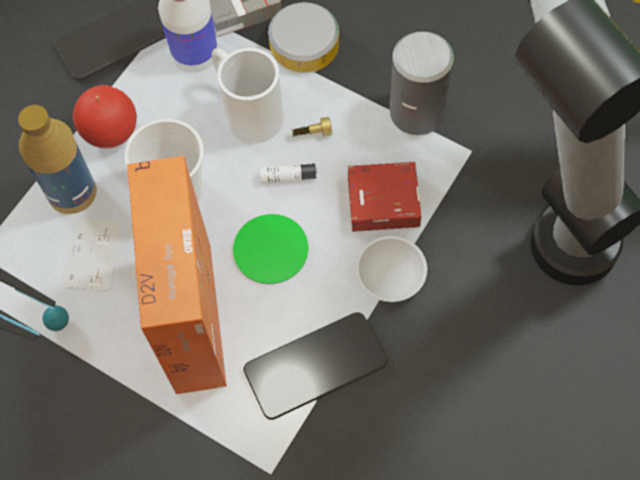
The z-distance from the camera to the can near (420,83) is 114.3 cm.
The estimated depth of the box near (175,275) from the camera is 95.6 cm.
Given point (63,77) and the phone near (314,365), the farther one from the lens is point (63,77).
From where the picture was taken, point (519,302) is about 115.8 cm away.
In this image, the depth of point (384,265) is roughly 117.6 cm.
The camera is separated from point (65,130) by 111.9 cm.
